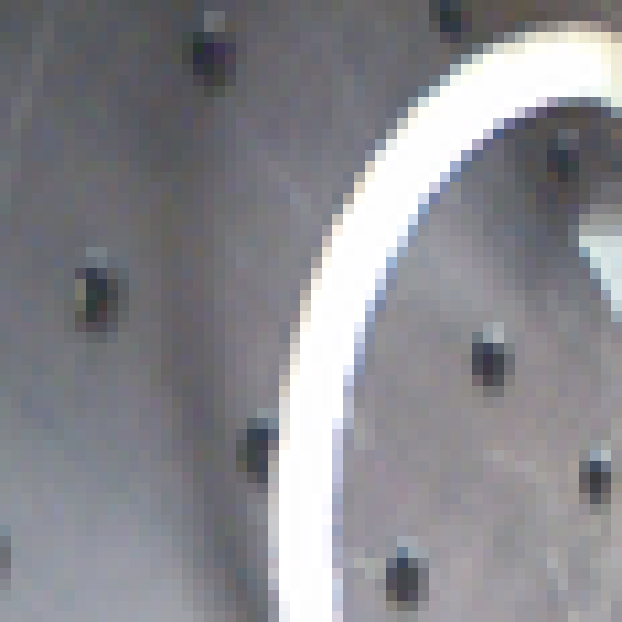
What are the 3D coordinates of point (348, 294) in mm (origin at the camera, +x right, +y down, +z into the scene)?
(4, -1, 115)

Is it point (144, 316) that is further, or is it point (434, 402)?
point (434, 402)

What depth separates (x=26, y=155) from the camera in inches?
4.54

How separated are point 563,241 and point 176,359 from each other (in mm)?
59

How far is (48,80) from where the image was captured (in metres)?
0.12

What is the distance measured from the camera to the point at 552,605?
0.507 ft

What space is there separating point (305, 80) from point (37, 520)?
4.9 cm

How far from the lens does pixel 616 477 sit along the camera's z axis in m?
0.16

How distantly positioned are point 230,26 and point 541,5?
0.05 m

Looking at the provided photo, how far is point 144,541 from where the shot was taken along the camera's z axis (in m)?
0.12

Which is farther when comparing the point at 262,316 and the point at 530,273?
the point at 530,273

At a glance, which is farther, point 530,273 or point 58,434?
point 530,273

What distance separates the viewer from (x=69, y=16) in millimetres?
117

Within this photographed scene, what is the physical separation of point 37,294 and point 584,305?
0.08m

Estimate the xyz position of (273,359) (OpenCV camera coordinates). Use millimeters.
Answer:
(-4, 4, 131)

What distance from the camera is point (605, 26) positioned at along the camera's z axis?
158mm

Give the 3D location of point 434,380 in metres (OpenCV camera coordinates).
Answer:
(0.016, 0.007, 0.143)

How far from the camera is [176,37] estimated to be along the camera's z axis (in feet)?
0.41

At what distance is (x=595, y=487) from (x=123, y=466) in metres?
0.07

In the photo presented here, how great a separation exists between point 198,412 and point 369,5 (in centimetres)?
4.3

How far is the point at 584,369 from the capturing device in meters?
0.16
